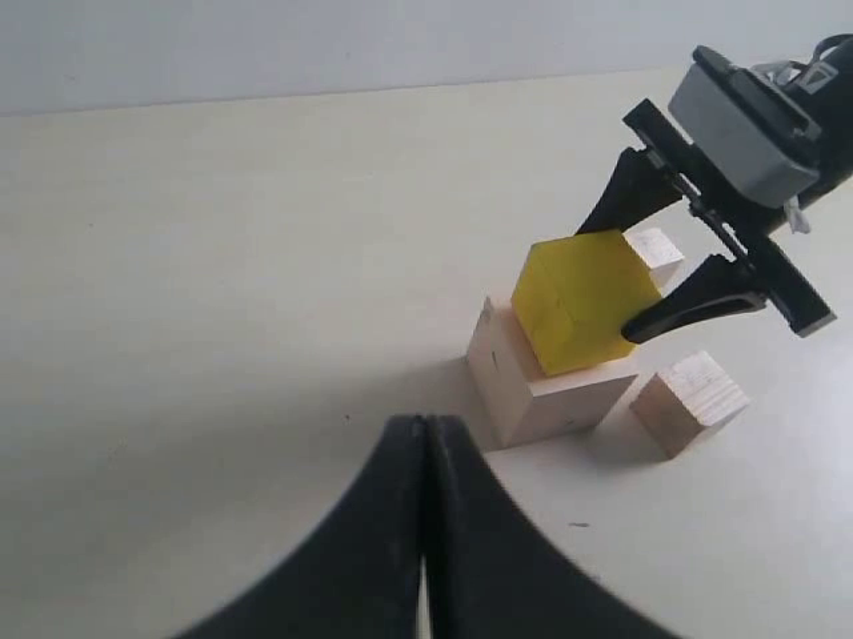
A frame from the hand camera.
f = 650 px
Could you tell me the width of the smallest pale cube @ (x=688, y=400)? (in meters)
0.068 m or so.
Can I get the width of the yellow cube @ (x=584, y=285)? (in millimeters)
83 mm, roughly.
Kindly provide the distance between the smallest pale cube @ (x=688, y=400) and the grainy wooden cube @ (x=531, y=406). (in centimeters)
12.2 cm
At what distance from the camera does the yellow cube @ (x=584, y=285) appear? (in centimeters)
Looks like 38.1 cm.
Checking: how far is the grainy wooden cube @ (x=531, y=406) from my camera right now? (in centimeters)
About 41.5 cm.
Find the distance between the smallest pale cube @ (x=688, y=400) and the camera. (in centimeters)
45.6 cm or so.
